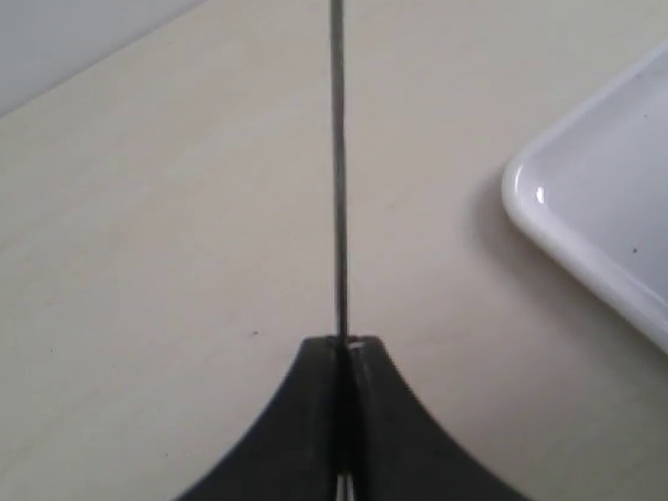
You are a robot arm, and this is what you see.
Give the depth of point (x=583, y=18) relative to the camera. 11.8 inches
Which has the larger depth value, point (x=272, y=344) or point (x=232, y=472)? point (x=272, y=344)
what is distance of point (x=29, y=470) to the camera 9.4 inches
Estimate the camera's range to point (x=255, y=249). 10.6 inches
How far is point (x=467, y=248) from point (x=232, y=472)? 7.5 inches
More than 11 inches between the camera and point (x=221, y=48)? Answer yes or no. yes
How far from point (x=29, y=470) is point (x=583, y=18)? 13.0 inches
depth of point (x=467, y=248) 9.8 inches
